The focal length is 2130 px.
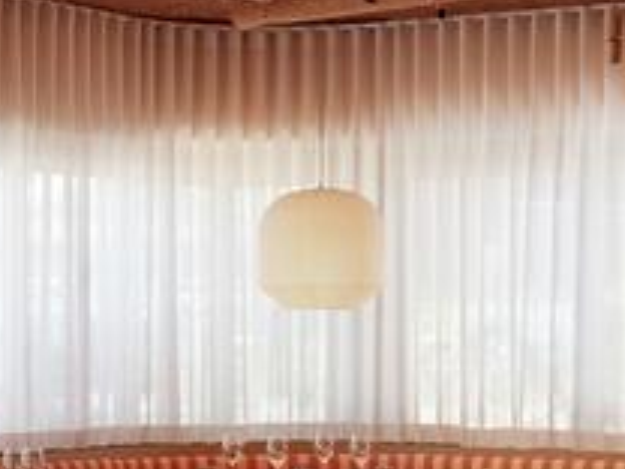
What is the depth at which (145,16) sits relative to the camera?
1243 cm

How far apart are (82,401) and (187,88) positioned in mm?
2056

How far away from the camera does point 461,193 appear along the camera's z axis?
12125mm

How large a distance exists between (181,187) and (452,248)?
1671 millimetres

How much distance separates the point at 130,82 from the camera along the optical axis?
12365mm

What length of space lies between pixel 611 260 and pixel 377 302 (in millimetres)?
1529

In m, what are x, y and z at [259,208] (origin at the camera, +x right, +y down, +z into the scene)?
(-0.31, -0.15, 12.69)

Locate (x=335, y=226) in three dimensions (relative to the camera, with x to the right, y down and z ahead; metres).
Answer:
(0.11, -0.03, 9.97)

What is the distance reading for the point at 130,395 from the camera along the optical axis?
39.9 feet

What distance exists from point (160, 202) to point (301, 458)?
1.77m

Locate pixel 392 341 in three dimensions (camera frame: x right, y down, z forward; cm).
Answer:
(46, 62, 1233)

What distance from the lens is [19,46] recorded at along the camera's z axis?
38.0 ft

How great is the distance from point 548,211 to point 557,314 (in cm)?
57

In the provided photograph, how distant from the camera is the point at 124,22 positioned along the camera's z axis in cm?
1233

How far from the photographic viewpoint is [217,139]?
41.7ft

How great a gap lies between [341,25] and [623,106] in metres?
1.89

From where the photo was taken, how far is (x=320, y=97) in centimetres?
1260

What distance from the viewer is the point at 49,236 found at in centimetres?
1172
